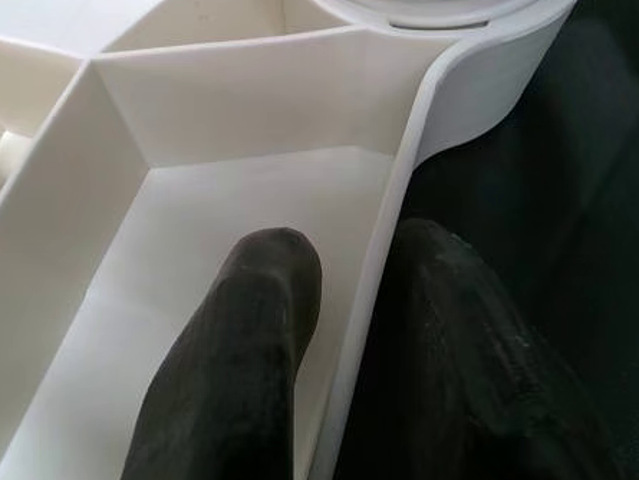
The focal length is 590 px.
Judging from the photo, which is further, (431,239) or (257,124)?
(257,124)

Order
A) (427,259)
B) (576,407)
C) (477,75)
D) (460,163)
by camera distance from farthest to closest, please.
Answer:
1. (460,163)
2. (477,75)
3. (427,259)
4. (576,407)

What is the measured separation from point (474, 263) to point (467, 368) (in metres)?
0.018

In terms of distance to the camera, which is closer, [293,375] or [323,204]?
[293,375]

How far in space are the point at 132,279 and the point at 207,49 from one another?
5.2 cm

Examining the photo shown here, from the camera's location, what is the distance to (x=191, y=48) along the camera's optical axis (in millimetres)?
101

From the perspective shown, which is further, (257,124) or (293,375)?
(257,124)

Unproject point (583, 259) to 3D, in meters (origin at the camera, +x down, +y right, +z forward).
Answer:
(0.004, 0.052, 0.117)

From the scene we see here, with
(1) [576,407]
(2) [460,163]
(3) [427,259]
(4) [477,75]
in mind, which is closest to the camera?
(1) [576,407]

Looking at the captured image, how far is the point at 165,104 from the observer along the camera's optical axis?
11.5cm

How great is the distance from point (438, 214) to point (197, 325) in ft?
0.230

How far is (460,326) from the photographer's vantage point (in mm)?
68

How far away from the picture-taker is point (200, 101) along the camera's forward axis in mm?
114

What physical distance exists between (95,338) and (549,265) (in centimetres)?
9.2

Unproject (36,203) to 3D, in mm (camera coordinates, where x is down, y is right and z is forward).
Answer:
(-7, -52, 105)

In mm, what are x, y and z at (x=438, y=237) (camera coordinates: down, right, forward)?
(0, 18, 87)

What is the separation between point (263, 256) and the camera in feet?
0.271

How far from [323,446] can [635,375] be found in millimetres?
69

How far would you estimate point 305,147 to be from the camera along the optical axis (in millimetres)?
132

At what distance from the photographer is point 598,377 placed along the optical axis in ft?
0.350

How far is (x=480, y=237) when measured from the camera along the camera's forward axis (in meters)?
0.121

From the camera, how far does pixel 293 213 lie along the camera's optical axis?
0.417ft

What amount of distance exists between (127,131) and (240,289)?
70 millimetres
